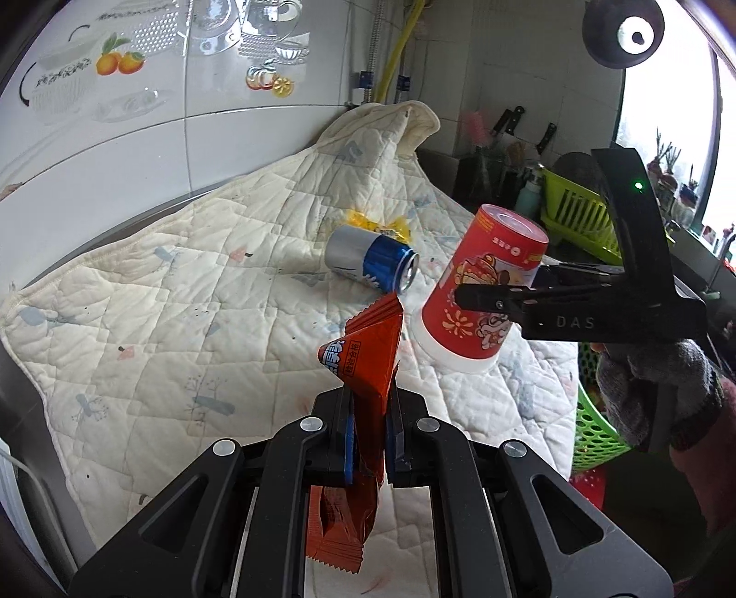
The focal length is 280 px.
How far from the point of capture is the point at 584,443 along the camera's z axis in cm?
29.7

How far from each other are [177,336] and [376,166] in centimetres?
39.6

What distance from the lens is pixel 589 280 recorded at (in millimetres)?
138

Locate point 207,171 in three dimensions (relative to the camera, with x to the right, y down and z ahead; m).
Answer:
(-0.228, -0.175, 0.321)

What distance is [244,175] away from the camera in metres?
0.378

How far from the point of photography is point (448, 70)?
0.572 meters

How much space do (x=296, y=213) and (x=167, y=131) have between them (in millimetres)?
245

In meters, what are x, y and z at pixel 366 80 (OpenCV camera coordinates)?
(-0.008, -0.451, 0.464)

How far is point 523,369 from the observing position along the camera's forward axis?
11.08 inches

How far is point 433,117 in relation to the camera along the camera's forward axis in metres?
0.440

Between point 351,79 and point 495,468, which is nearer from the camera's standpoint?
point 495,468

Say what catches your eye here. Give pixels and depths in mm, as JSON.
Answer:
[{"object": "bright green dish rack", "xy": [579, 211], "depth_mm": 522}, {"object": "green basket", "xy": [594, 428], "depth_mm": 283}, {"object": "orange-red snack wrapper", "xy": [368, 349], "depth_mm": 92}]

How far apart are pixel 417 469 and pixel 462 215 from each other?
1.885 ft

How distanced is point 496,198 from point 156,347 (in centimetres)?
90.9

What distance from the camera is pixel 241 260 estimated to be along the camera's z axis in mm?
368

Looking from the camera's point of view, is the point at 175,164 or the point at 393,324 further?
the point at 175,164

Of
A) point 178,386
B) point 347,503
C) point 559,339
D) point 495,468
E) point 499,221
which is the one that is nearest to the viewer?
point 495,468

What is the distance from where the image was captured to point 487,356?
0.211m
